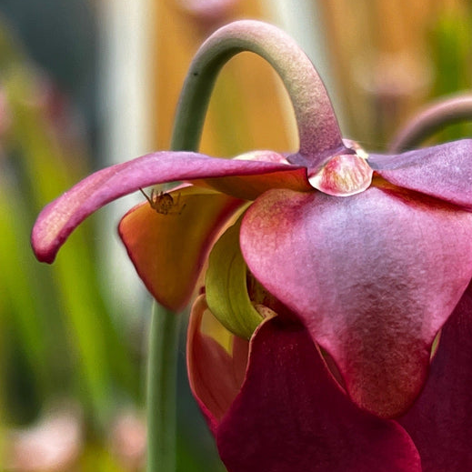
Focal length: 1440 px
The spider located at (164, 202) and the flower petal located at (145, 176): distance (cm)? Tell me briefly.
Best guess: 2.0 cm.
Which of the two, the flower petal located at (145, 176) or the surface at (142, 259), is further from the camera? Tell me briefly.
The surface at (142, 259) is more distant.
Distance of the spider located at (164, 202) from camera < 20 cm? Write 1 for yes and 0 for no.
1
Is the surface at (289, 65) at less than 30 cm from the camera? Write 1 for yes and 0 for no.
1
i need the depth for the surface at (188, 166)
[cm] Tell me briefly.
I'd say 14.3 cm.
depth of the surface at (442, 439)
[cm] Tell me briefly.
Close to 15.2 cm.
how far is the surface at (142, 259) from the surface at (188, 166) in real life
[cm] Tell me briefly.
roughly 2.5 cm
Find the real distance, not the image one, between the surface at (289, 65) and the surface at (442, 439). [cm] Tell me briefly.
They're about 4.3 cm apart.
